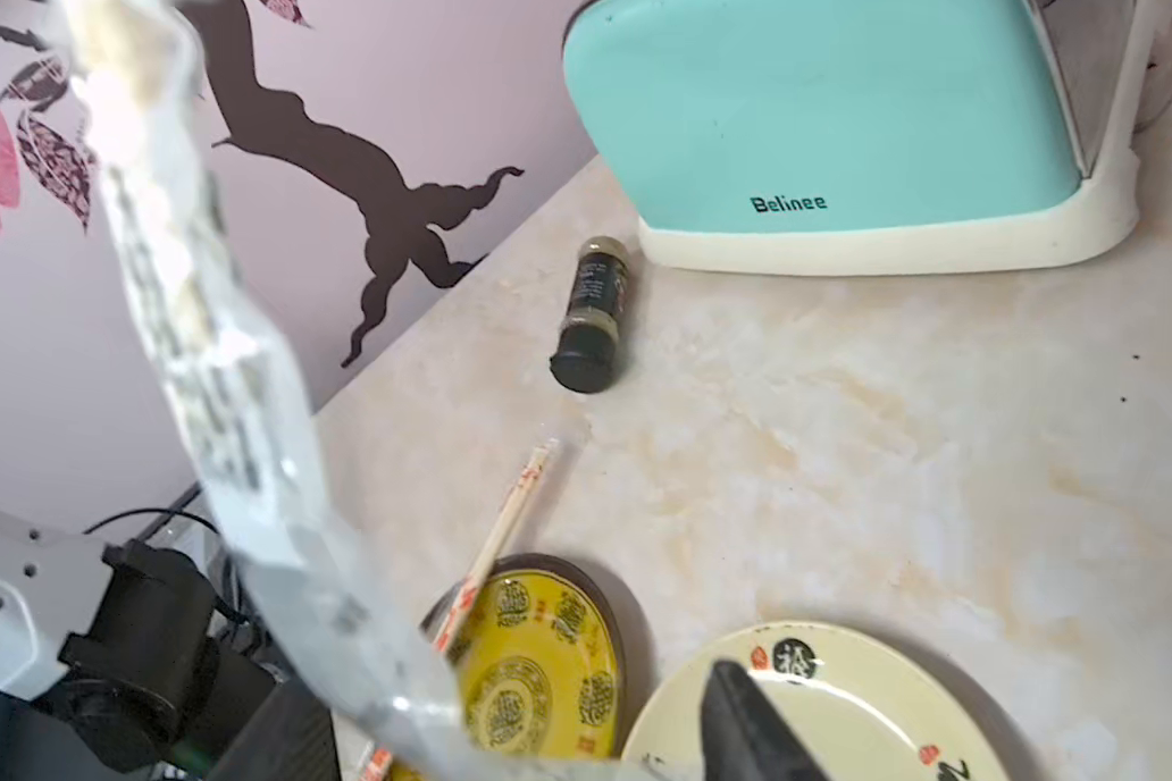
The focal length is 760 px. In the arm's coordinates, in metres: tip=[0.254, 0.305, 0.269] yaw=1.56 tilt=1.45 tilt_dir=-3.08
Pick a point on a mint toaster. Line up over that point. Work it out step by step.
Mint toaster: at (838, 98)
Going straight down, the gripper lands at: (515, 716)
Gap right in the image ≈ 0.106 m
Gap up in the image ≈ 0.296 m
Image right, in the arm's axes = (cos(yaw), sin(yaw)) = (cos(1.56), sin(1.56)) = (0.011, 1.000)
Image up, in the arm's axes = (-sin(yaw), cos(yaw)) = (-1.000, 0.011)
Move = gap right × image right + gap up × image up = 0.106 × (0.011, 1.000) + 0.296 × (-1.000, 0.011) = (-0.295, 0.109) m
Target = tip + move = (0.254, 0.305) + (-0.295, 0.109) = (-0.041, 0.414) m
Length of the move = √((-0.295)² + 0.109²) = 0.314 m
Lined up before the move (within 0.02 m)? 0.314 ≥ 0.02, so no
